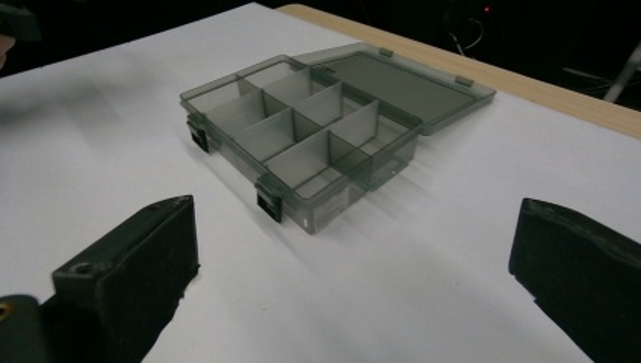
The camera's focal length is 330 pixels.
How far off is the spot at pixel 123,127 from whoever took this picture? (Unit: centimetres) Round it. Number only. 37
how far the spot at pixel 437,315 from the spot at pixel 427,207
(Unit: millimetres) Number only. 86
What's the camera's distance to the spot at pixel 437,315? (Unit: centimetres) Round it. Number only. 20
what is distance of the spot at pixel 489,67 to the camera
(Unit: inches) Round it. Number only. 17
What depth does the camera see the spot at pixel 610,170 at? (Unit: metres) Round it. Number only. 0.27
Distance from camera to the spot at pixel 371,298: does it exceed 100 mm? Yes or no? Yes.
